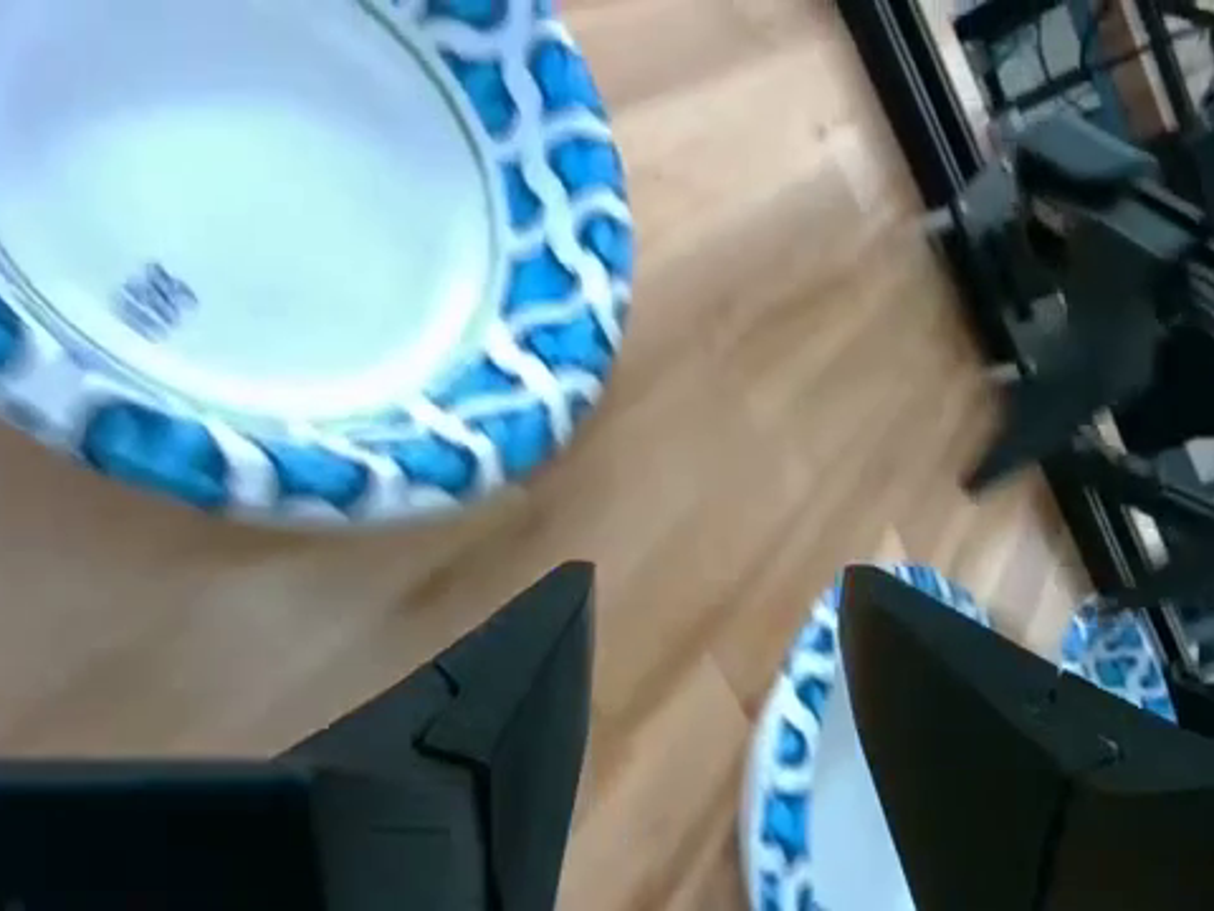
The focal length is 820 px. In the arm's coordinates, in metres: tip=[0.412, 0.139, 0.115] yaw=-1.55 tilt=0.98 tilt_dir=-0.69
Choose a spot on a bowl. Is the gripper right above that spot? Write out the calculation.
Bowl: pixel (239, 218)
Spot straight below the gripper: (328, 668)
Offset right in the picture ~ -0.039 m
Offset up in the picture ~ 0.107 m
Picture right, in the arm's axes = (cos(yaw), sin(yaw)) = (cos(-1.55), sin(-1.55)) = (0.021, -1.000)
Picture up, in the arm's axes = (-sin(yaw), cos(yaw)) = (1.000, 0.021)
Move = offset right * picture right + offset up * picture up = -0.039 * (0.021, -1.000) + 0.107 * (1.000, 0.021) = (0.106, 0.041) m
Target = tip + move = (0.412, 0.139) + (0.106, 0.041) = (0.518, 0.180) m
Distance to move = sqrt(0.106**2 + 0.041**2) = 0.114 m
Lined up (within 0.02 m)? 0.114 >= 0.02, so no
